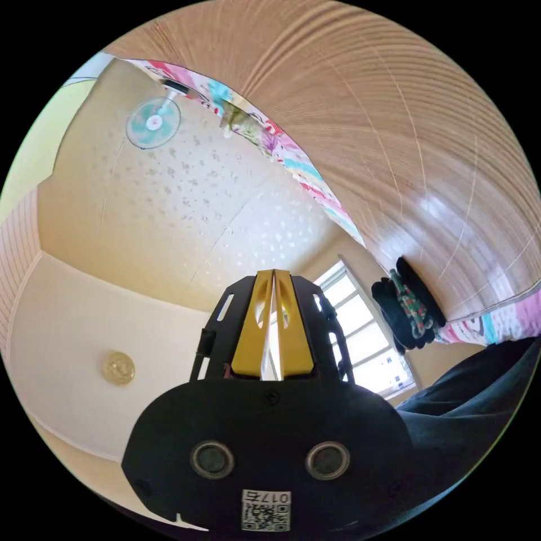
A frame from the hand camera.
**Question:** Depth comparison between the spot at pixel (184, 378) and the spot at pixel (326, 288): which is farther? Reply in plain English.
**Answer:** Given the spot at pixel (184, 378) and the spot at pixel (326, 288), the farther one from the lens is the spot at pixel (326, 288).

**Question:** how far apart the spot at pixel (236, 274) and the spot at pixel (184, 378)
In meters, please. Reply in plain English.
**Answer:** The actual distance between the spot at pixel (236, 274) and the spot at pixel (184, 378) is close to 1.19m.

**Question:** Estimate the camera's range to the spot at pixel (236, 274). In meters, please. Reply in plain English.
**Answer:** The z-distance from the camera to the spot at pixel (236, 274) is 1.53m.

